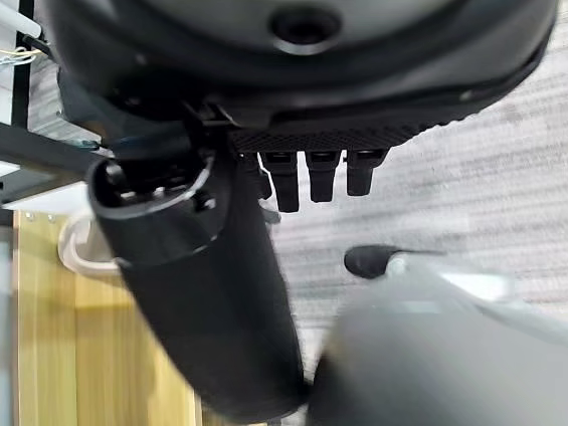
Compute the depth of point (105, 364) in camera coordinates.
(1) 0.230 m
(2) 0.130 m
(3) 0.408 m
3

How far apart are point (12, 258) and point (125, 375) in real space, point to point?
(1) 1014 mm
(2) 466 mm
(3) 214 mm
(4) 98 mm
3

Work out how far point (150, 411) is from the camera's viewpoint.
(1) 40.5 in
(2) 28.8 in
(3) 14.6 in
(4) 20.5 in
3

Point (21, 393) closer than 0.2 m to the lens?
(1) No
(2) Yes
1

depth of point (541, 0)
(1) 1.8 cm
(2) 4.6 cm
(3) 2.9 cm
2

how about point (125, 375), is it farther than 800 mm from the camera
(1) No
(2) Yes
1

